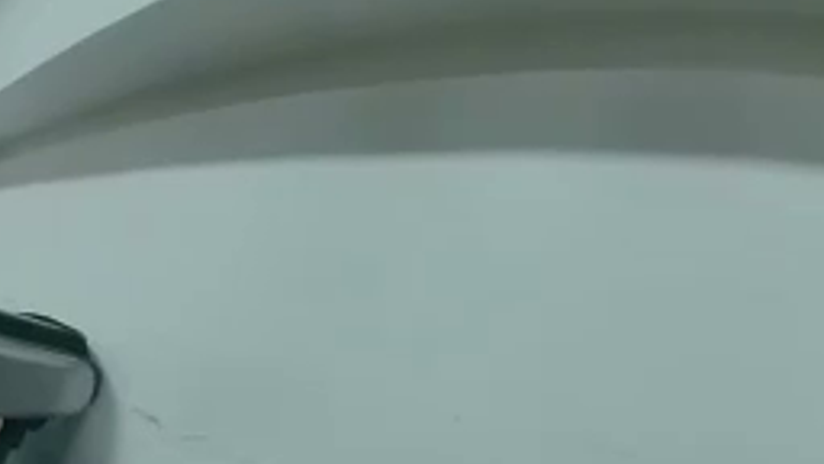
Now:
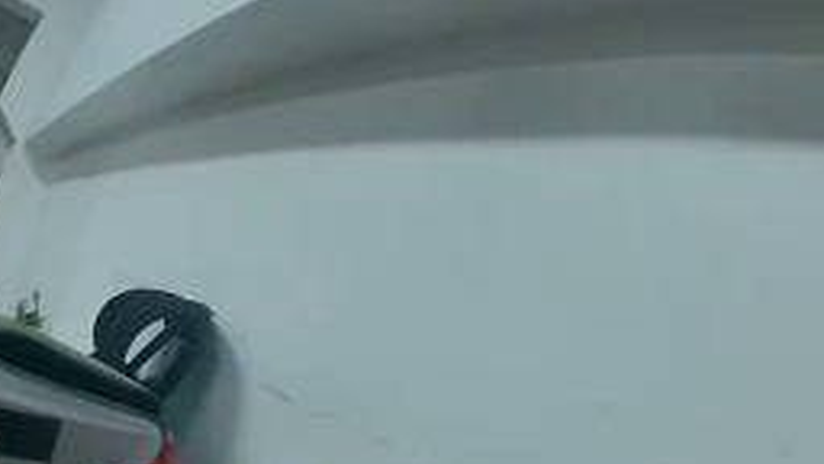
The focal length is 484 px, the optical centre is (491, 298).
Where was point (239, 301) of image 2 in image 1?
[115, 324]
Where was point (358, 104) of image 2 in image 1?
[236, 121]
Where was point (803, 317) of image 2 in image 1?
[647, 327]
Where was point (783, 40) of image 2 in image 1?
[638, 59]
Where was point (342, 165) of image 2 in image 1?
[217, 183]
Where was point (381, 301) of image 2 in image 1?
[249, 320]
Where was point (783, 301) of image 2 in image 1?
[628, 312]
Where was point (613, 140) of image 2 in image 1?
[470, 158]
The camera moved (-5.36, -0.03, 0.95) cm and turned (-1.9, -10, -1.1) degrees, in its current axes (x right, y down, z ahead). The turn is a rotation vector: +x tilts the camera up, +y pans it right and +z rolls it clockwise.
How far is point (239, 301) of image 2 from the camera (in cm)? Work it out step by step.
Match in image 1: (115, 324)
Lens distortion: too large to triangulate
Depth by eye ≈ 67.0 cm
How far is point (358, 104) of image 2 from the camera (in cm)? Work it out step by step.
Match in image 1: (236, 121)
Lens distortion: too large to triangulate
Depth by eye ≈ 64.3 cm
